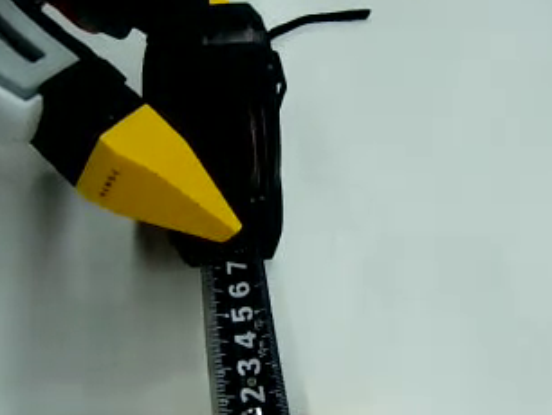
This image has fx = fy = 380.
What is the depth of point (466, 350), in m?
0.133
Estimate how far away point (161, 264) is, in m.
0.161
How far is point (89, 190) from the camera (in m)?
0.100
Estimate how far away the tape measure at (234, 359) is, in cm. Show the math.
Physical span ≈ 2.3 cm
Edge pixels: (209, 364), (277, 352)
Span in pixels = √((277 - 209)² + (364 - 352)²) = 69 px
Distance = focal length · physical span / span in pixels = 380 · 2.3 / 69 = 12.7 cm
